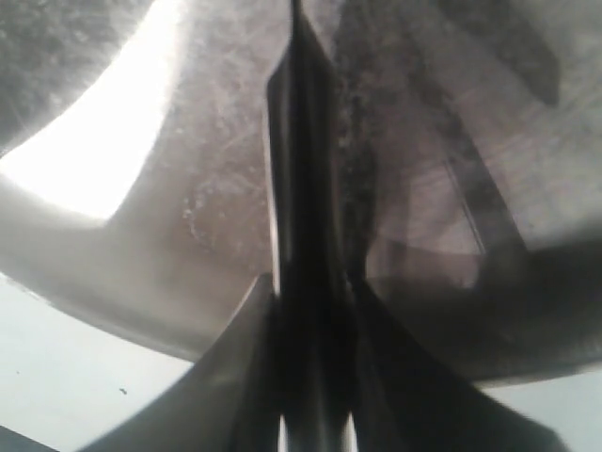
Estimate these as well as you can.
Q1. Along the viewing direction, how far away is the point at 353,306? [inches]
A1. 3.8 inches

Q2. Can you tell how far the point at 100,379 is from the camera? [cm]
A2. 17.3 centimeters

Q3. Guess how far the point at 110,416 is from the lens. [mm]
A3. 185 millimeters

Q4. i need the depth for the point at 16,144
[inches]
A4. 4.9 inches

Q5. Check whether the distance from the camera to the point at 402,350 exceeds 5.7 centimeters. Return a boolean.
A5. true

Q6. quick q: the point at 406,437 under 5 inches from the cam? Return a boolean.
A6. true

